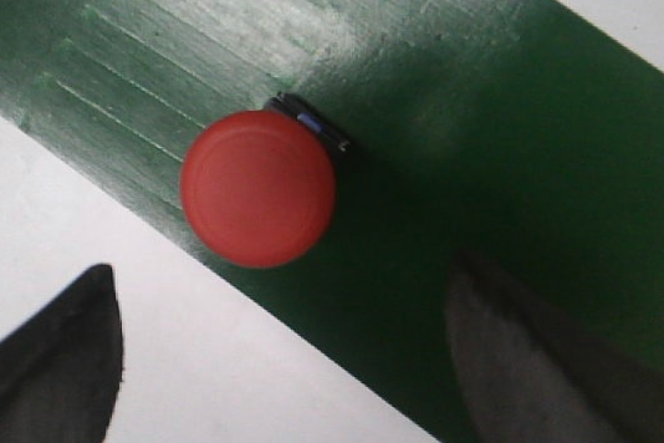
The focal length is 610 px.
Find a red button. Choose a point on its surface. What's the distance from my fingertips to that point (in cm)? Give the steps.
Where the fingertips would meet: pixel (292, 306), depth ≈ 11.7 cm
Red button: pixel (258, 172), depth ≈ 14.6 cm
Forward = object depth − fingertip depth = 14.6 − 11.7 = 2.9 cm
Right of the fingertips ≈ -0.8 cm
Down from the fingertips ≈ -2.4 cm
Straight-line distance = √(forward² + right² + down²) = √(2.9² + (-0.8)² + (-2.4)²) = 3.8 cm
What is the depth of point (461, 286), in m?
0.107
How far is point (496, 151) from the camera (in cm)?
21.1
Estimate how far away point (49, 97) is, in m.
0.230
